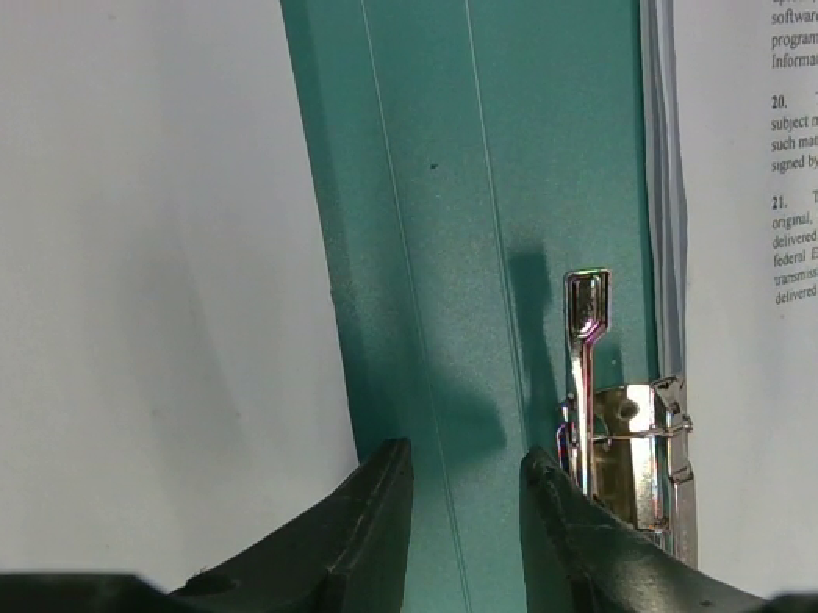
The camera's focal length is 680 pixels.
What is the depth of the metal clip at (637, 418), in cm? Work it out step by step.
Real span ≈ 2.9 cm
Edges: (560, 423), (687, 415)
Span in pixels = √((687 - 560)² + (423 - 415)²) = 127 px
Depth = focal length × real span / span in pixels = 680 × 2.9 / 127 = 15.5 cm
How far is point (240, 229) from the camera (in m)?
0.133
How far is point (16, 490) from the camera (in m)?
0.137
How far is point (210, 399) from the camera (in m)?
0.141
